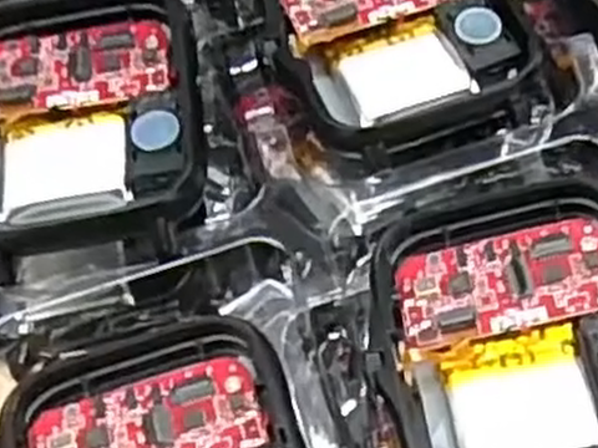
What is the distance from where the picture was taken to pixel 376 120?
0.476ft

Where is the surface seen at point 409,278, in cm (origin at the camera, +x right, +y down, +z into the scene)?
(1.6, 0.8, 13.3)

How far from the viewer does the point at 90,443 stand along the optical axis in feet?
0.413

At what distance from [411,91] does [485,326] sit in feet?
0.134

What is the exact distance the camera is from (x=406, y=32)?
153 mm

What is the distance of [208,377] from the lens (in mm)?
129

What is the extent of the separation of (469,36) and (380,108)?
0.018m

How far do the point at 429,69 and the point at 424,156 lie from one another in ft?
0.051

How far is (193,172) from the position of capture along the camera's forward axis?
13.7 centimetres

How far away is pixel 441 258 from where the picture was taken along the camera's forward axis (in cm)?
13.3

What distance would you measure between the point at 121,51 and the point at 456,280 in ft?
0.207

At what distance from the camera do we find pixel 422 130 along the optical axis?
0.471ft

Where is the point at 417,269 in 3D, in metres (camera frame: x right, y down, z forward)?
(0.017, 0.006, 0.133)

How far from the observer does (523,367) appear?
0.404 feet

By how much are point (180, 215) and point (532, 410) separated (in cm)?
5.6

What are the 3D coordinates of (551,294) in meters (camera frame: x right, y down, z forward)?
(0.034, 0.010, 0.126)

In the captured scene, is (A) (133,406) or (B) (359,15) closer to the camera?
(A) (133,406)

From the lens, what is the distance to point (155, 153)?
140 millimetres
